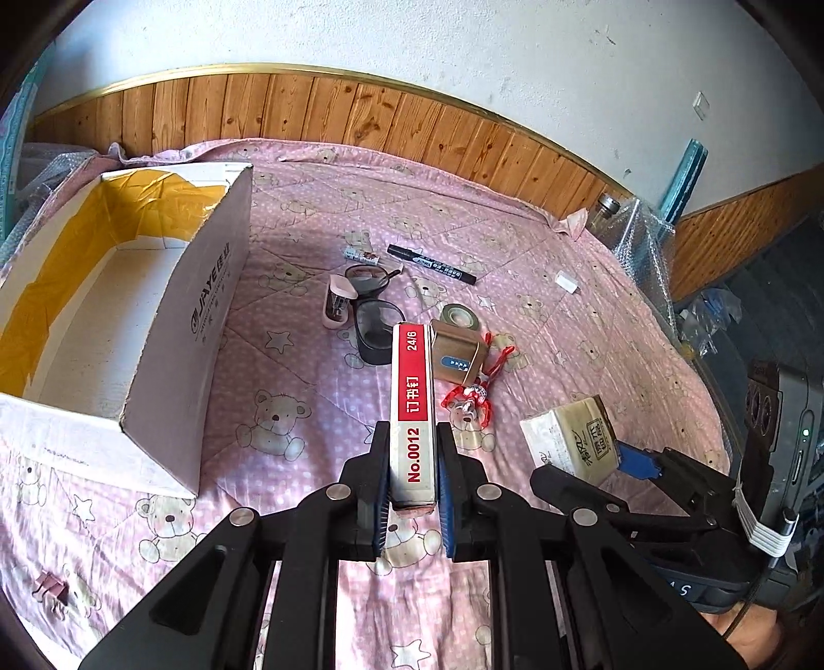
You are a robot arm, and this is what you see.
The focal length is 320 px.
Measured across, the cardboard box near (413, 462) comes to 1.4 cm.
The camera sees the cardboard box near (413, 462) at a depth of 9.4 cm.
